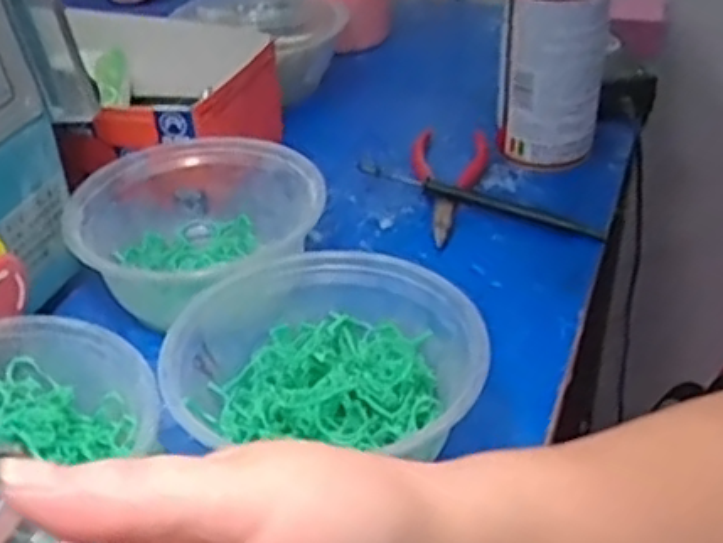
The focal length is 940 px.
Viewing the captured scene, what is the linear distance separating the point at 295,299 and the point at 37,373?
123mm

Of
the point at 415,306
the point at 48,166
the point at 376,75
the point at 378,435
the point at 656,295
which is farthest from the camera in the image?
the point at 656,295

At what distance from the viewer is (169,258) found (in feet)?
1.698

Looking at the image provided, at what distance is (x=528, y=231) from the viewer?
561mm

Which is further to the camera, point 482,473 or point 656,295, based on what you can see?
point 656,295

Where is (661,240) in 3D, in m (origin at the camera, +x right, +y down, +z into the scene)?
(0.307, -0.032, 0.963)

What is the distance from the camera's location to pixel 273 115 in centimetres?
65.0

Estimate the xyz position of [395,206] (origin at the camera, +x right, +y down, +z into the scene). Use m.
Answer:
(0.021, -0.041, 0.592)

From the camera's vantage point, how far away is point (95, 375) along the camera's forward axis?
414 mm

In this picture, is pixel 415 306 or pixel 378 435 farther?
pixel 415 306

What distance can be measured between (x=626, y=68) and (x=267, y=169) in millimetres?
282

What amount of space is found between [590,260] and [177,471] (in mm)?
380

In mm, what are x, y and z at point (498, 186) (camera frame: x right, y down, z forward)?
(88, -55, 608)

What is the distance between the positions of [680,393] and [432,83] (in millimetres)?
396

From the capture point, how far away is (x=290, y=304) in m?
0.456

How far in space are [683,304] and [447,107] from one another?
0.468m

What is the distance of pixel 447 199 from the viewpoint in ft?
1.895

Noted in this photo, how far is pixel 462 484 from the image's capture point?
0.777 ft

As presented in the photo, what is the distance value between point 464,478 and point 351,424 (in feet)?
0.497

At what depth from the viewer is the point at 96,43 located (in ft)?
2.265

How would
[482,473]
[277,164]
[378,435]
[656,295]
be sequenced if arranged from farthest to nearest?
[656,295], [277,164], [378,435], [482,473]

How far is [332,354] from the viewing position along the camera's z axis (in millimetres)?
436

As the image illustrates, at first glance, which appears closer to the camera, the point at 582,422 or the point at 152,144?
the point at 152,144
